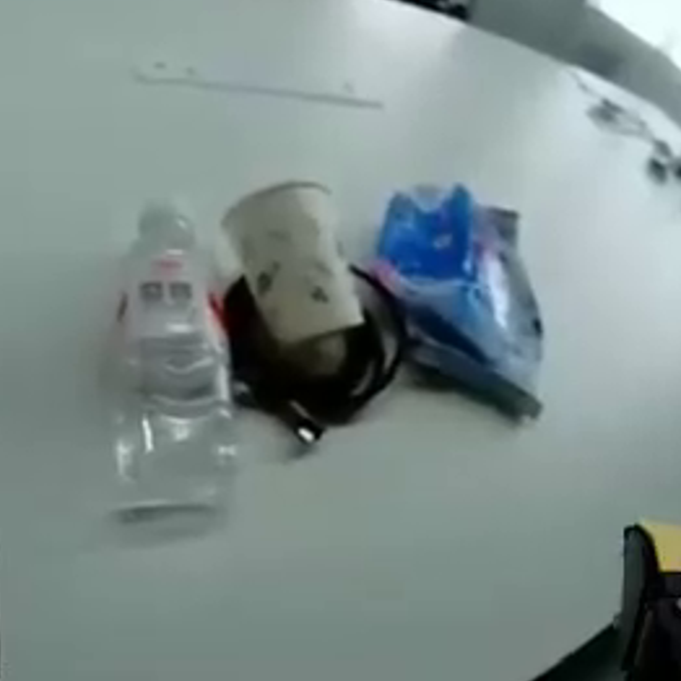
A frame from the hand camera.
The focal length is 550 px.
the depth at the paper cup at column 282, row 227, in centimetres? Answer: Maybe 29.1 centimetres.
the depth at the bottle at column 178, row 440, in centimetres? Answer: Maybe 26.8 centimetres.
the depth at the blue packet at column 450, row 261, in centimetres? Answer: Maybe 37.8 centimetres.
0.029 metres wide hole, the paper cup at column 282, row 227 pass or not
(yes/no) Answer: no
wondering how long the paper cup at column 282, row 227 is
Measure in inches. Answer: I'd put the paper cup at column 282, row 227 at 3.3 inches.
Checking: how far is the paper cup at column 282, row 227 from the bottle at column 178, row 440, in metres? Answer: About 0.123 metres.
